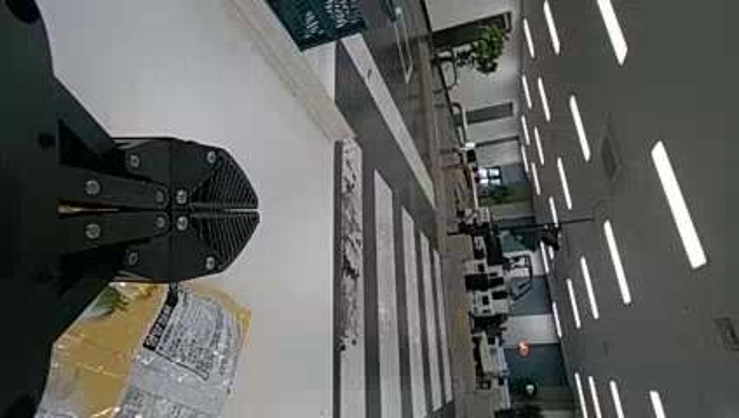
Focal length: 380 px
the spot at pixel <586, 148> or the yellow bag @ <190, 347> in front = yellow bag @ <190, 347>
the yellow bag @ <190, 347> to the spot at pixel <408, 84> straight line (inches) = 247.9
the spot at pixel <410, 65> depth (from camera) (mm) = 6727
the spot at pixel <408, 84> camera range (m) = 6.147
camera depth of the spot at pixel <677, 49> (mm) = 3246
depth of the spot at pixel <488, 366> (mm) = 8290
